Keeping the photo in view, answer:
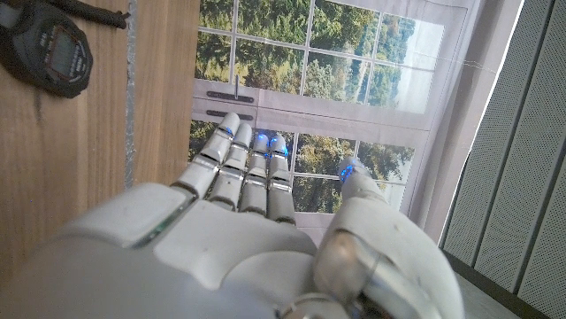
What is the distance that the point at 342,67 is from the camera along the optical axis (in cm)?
56.9

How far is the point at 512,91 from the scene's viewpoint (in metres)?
1.04

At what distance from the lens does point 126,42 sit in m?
0.26

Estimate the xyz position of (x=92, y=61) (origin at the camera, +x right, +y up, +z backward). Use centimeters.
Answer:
(-18.8, 9.4, -19.2)

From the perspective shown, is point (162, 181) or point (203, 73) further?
point (203, 73)

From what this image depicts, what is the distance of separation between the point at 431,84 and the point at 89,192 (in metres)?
0.81

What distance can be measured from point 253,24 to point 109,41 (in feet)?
1.25

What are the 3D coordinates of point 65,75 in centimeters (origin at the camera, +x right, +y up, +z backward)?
(-18.7, 7.1, -16.8)

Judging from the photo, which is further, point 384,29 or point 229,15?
point 384,29

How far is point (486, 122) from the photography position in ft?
3.71

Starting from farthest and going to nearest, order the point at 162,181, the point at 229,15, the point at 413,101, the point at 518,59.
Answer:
the point at 518,59 → the point at 413,101 → the point at 229,15 → the point at 162,181

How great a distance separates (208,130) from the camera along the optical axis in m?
0.55

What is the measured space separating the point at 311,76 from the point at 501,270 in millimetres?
1379

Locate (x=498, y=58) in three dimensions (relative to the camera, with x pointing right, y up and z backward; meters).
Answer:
(0.620, 0.291, -0.580)

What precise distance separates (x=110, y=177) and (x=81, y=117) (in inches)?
3.25

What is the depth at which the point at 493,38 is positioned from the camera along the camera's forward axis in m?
0.57

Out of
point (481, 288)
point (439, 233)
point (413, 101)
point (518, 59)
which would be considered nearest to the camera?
point (413, 101)

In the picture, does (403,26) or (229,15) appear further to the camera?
(403,26)

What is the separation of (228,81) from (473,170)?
1.44 metres

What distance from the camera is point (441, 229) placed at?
706 millimetres

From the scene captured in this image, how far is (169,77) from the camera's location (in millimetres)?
389

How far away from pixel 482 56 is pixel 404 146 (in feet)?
1.04

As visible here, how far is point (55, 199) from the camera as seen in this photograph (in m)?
0.19
